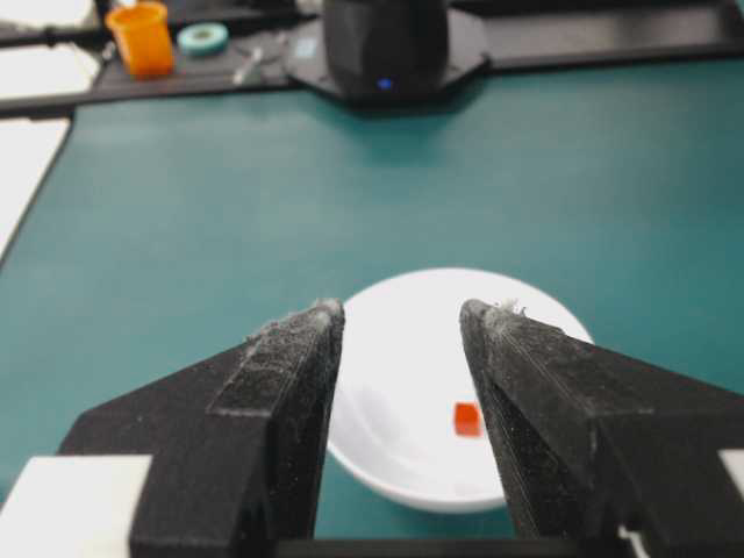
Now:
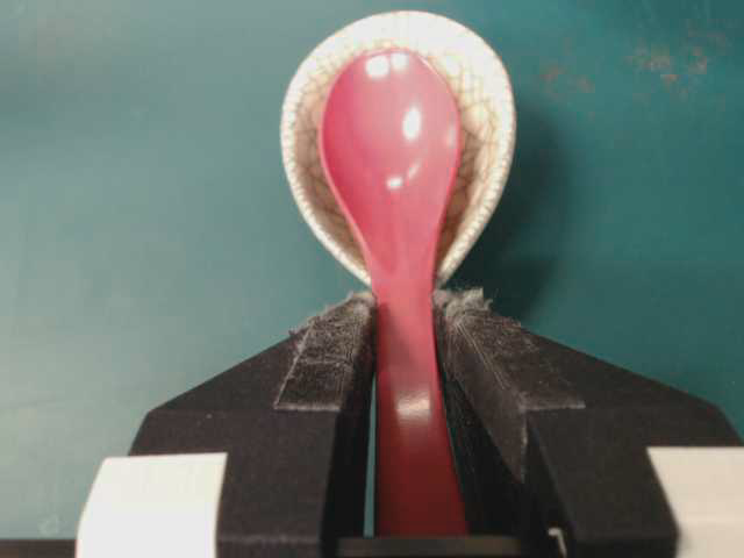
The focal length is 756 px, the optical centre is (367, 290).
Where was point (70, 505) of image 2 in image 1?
out of view
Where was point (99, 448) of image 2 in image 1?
out of view
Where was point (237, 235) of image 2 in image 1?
out of view
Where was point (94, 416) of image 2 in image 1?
out of view
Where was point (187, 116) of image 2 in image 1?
out of view
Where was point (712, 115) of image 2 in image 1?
out of view
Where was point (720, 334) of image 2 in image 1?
out of view
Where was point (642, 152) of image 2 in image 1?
out of view
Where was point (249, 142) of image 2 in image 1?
out of view
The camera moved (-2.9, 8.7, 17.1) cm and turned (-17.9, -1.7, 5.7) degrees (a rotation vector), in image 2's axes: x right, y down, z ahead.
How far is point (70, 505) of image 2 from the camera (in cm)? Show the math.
Match in image 1: out of view, so can't triangulate
Depth ≈ 19.2 cm
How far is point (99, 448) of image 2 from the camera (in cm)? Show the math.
Match in image 1: out of view, so can't triangulate
Depth ≈ 19.9 cm
